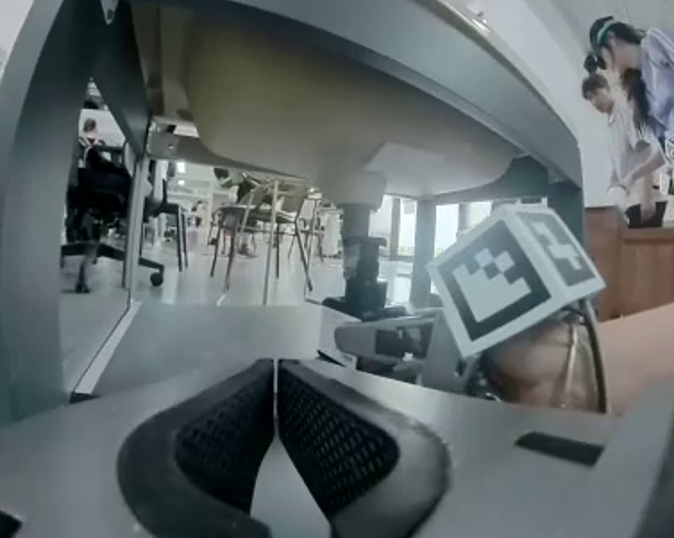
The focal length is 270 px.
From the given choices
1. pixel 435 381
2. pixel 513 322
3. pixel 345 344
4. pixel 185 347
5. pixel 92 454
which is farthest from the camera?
pixel 185 347

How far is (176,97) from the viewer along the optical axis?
28.8 centimetres

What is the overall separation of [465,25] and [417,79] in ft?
0.31

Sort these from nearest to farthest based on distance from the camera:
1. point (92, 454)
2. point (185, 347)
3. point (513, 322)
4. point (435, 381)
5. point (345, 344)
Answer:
1. point (92, 454)
2. point (513, 322)
3. point (435, 381)
4. point (345, 344)
5. point (185, 347)

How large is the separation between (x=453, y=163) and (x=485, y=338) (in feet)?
0.84

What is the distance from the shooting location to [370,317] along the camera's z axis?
0.849 feet

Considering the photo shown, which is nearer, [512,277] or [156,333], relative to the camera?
[512,277]

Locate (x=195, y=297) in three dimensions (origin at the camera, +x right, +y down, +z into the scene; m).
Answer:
(-0.565, 0.131, 1.001)

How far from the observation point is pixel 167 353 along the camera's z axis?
26.1 cm

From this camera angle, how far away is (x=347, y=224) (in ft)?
1.19

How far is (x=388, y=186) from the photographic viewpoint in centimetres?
39.1

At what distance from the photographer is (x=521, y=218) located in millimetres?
141

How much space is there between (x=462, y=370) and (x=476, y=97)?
0.21 m

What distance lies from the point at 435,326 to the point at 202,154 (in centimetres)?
43.4

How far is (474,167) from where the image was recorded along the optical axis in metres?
0.34

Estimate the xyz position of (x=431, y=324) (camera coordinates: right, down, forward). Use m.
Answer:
(0.063, 0.037, 0.182)

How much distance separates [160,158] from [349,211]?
33.2 centimetres

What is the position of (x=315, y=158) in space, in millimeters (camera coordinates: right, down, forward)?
(-22, -129, 297)

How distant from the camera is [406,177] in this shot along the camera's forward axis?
35.4 cm

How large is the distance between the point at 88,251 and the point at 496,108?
1.28 meters

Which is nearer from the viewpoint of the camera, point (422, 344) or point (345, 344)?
point (422, 344)

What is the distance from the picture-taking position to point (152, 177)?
876 millimetres
